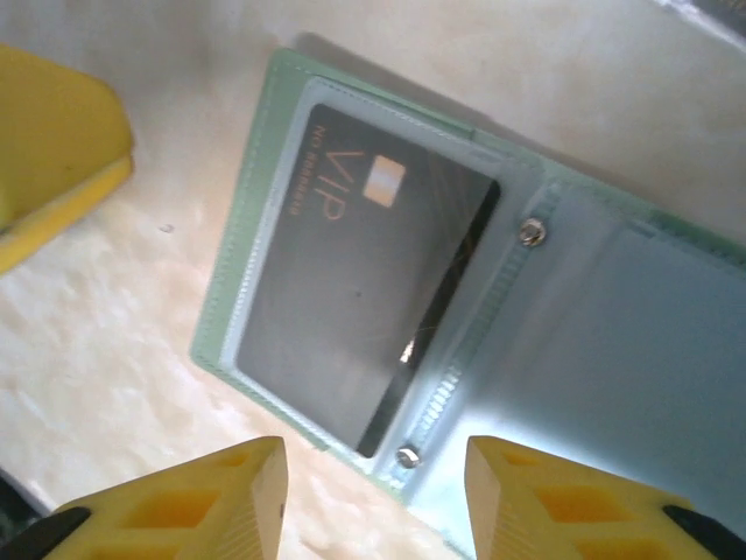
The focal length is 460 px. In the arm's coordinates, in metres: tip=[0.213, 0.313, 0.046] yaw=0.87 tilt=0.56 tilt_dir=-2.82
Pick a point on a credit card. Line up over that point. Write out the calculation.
Credit card: at (385, 218)
Going straight down, the gripper lands at: (437, 396)
Offset right in the image ≈ -0.015 m
Offset up in the image ≈ 0.047 m
Image right, in the arm's axes = (cos(yaw), sin(yaw)) = (cos(0.87), sin(0.87)) = (0.645, 0.764)
Image up, in the arm's axes = (-sin(yaw), cos(yaw)) = (-0.764, 0.645)
Move = offset right × image right + offset up × image up = -0.015 × (0.645, 0.764) + 0.047 × (-0.764, 0.645) = (-0.046, 0.019) m
Target = tip + move = (0.213, 0.313) + (-0.046, 0.019) = (0.167, 0.332) m
Length of the move = √((-0.046)² + 0.019²) = 0.050 m
Lined up before the move (within 0.02 m)? 0.050 ≥ 0.02, so no
